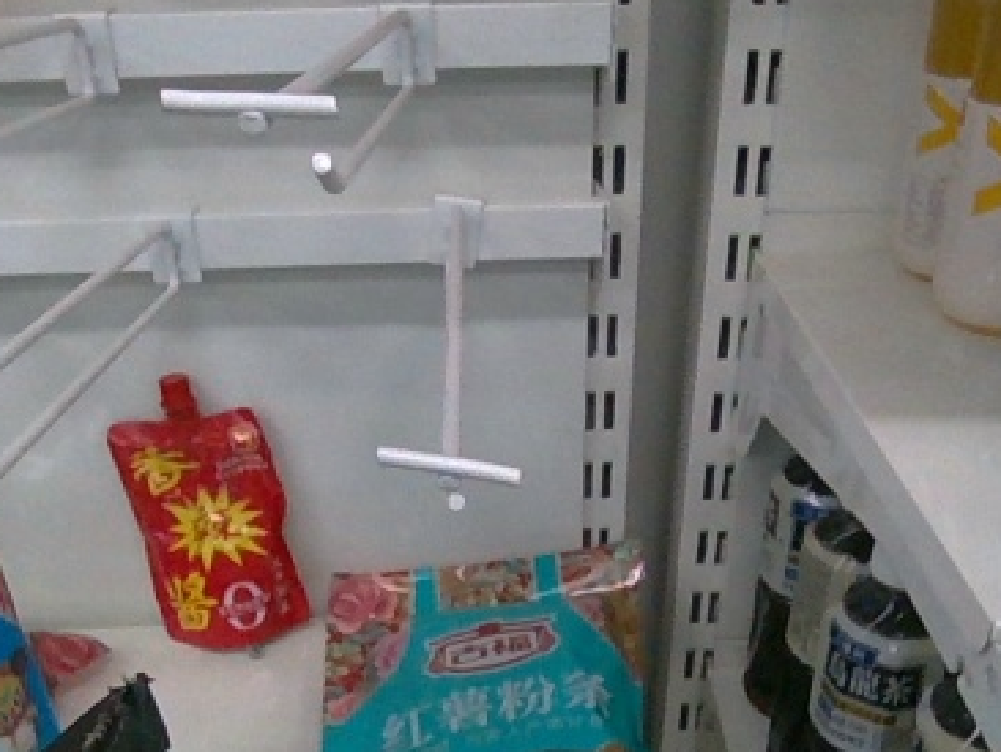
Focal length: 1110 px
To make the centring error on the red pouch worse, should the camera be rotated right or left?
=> right
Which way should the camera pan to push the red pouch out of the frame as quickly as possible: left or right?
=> right
